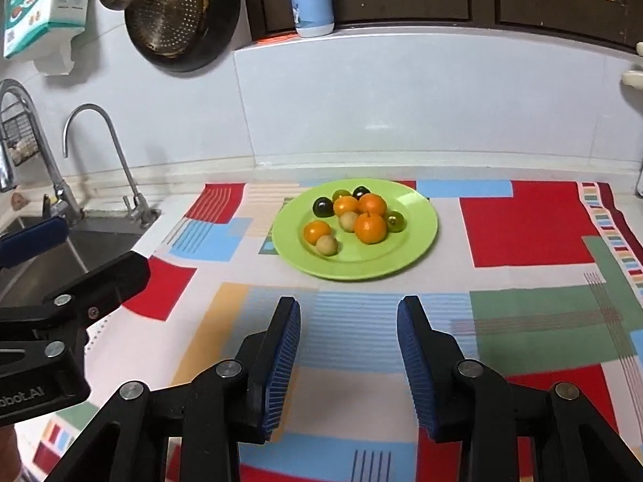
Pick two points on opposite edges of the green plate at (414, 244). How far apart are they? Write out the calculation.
Actual size ~ 22.1 cm
Opposite edges: (271, 229), (438, 229)
Apparent size = 438 - 271 = 167 px
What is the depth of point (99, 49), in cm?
45.8
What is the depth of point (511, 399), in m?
0.062
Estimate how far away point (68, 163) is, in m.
0.636
